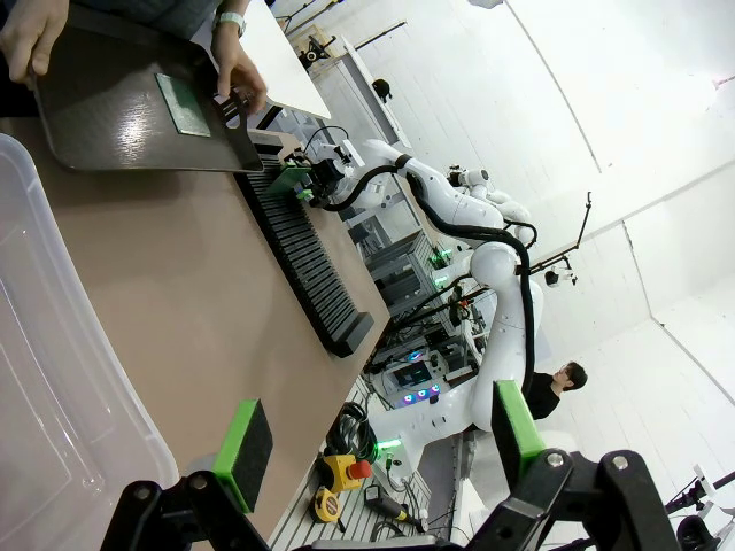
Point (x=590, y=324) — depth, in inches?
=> 169.5
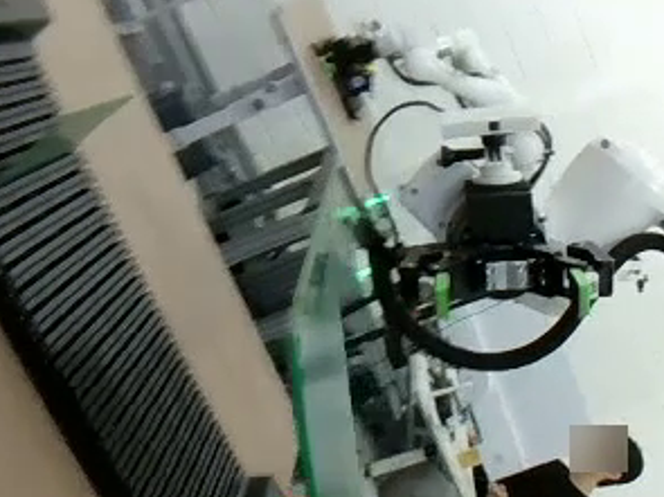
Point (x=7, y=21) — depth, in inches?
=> 20.7
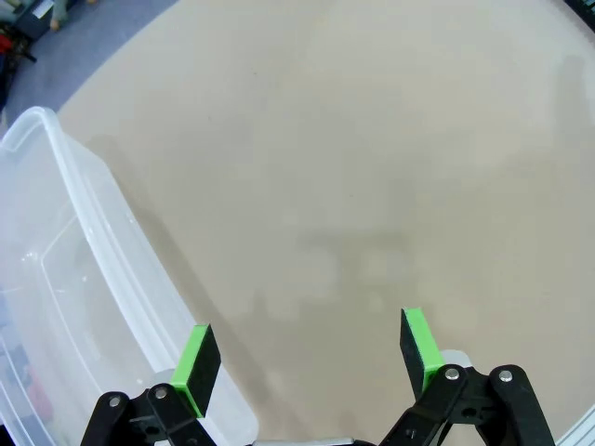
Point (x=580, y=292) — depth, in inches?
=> 8.3
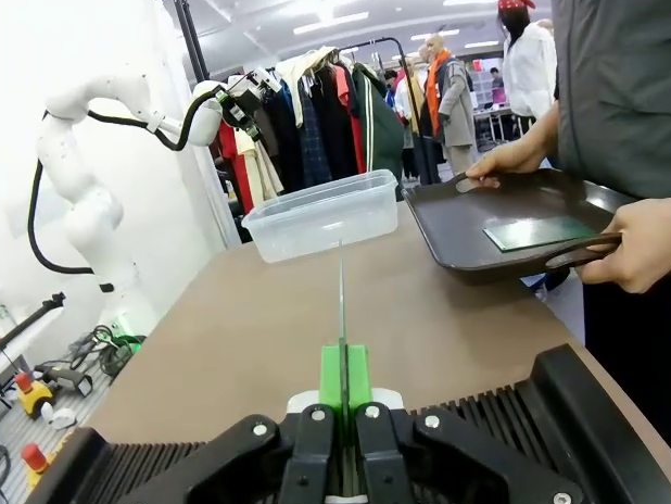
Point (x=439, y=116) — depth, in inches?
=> 127.9
